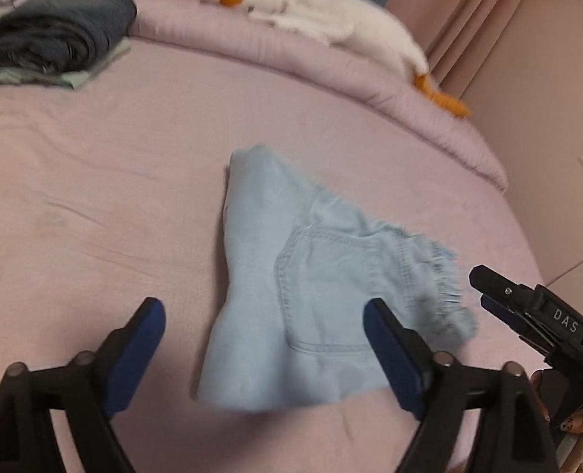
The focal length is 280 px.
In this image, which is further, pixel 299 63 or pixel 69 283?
pixel 299 63

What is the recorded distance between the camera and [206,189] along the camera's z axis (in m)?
0.232

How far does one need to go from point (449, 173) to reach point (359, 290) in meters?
0.472

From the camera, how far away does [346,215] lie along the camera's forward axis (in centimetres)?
26.5

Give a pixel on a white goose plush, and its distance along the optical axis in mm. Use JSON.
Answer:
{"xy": [330, 22], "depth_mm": 591}

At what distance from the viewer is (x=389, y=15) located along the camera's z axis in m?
0.645

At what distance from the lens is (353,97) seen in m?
0.573

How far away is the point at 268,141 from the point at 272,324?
8.59 inches

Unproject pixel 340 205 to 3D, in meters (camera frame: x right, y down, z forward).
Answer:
(0.048, -0.031, 0.270)

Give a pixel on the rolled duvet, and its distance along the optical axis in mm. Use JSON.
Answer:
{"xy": [357, 76], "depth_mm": 558}

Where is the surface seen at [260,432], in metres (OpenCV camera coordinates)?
(-0.016, 0.120, 0.137)

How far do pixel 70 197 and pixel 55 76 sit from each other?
0.804 feet

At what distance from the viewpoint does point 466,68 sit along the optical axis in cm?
121.9

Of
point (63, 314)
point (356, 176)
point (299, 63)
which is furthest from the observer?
point (299, 63)

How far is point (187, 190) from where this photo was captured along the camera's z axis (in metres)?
0.222

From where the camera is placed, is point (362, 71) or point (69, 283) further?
point (362, 71)

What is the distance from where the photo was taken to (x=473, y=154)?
0.723 m

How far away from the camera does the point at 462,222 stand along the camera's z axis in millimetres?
431

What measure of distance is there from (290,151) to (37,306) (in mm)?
299

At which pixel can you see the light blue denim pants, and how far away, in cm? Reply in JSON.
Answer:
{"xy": [312, 284], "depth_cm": 21.8}
